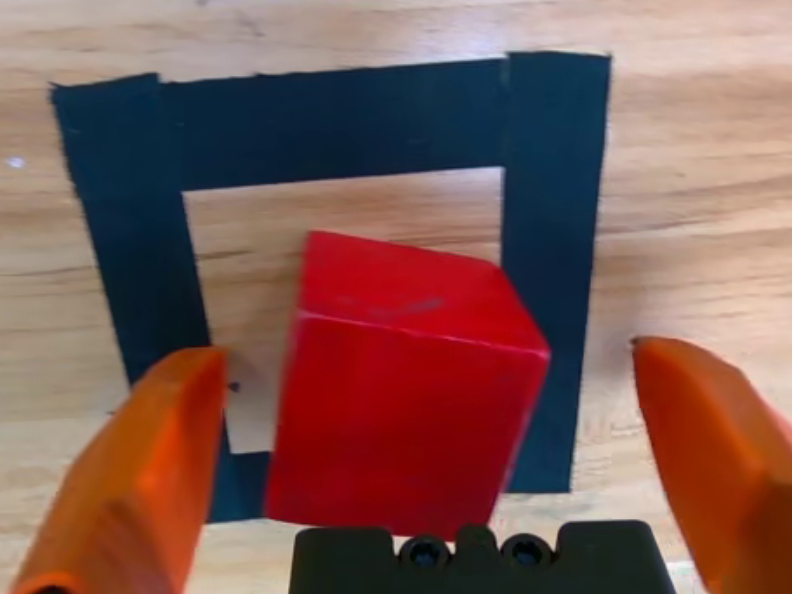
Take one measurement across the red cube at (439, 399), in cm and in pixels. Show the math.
Real size: about 3.8 cm
Opposite edges: (284, 373), (529, 414)
Apparent size = sqrt((529 - 284)^2 + (414 - 373)^2) = 248 px
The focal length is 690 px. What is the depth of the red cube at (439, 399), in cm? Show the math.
Depth = focal length * real size / apparent size = 690 * 3.8 / 248 = 10.6 cm
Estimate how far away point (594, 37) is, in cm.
12.4
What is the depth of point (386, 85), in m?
0.126
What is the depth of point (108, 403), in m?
0.152
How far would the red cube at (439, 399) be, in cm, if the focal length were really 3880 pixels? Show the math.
Depth = focal length * real size / apparent size = 3880 * 3.8 / 248 = 59.5 cm
